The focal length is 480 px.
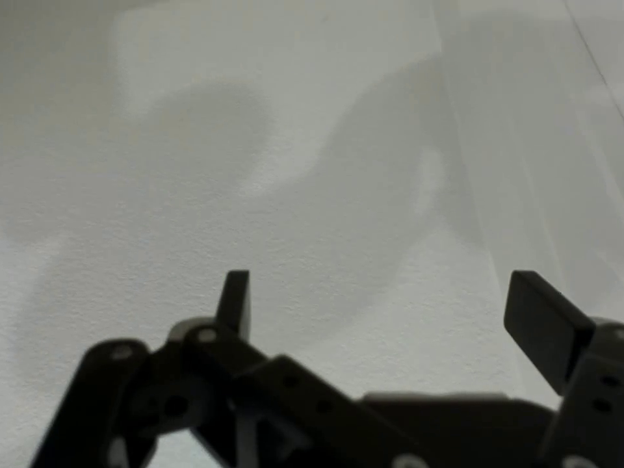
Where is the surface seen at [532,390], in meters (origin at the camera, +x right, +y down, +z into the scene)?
(0.205, 0.147, 0.456)

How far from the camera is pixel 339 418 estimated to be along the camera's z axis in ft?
0.27

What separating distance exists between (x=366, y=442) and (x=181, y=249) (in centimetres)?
51.3

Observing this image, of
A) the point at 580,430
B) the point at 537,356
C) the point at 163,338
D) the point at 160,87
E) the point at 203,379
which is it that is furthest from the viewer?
the point at 160,87

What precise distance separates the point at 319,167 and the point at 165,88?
29.3 centimetres

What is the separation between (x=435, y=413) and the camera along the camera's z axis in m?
0.09

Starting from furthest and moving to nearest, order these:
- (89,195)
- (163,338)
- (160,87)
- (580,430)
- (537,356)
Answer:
(160,87) > (89,195) > (163,338) > (537,356) > (580,430)

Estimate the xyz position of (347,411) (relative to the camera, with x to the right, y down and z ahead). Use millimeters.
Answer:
(6, 31, 84)

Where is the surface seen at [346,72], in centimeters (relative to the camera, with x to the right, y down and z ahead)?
(5.2, -24.6, 73.2)

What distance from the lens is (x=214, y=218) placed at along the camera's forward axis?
1.919ft

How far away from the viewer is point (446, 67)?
724mm

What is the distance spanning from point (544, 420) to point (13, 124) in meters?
0.80

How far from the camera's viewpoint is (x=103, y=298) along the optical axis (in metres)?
0.53

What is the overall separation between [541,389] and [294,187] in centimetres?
34.7

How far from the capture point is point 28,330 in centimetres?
50.5

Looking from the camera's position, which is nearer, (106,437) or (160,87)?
(106,437)

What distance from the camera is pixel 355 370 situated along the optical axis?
47.9 centimetres

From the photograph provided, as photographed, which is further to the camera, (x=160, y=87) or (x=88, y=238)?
(x=160, y=87)

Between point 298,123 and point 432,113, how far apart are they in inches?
7.36

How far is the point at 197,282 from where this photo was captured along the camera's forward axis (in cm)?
53.5

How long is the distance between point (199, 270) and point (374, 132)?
0.30 metres

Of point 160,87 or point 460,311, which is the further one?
point 160,87

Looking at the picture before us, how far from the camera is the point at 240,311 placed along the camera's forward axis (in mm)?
128
